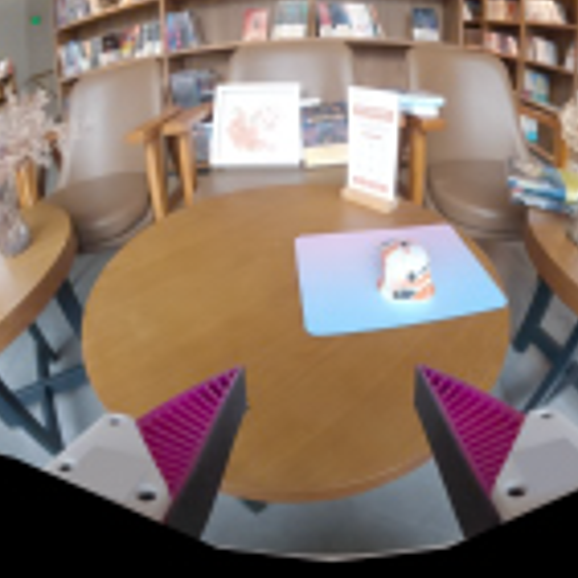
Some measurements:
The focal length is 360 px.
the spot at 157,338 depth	0.41 metres.
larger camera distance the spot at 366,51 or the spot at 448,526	The spot at 366,51.
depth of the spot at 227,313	0.44 metres.
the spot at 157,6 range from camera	1.60 metres.
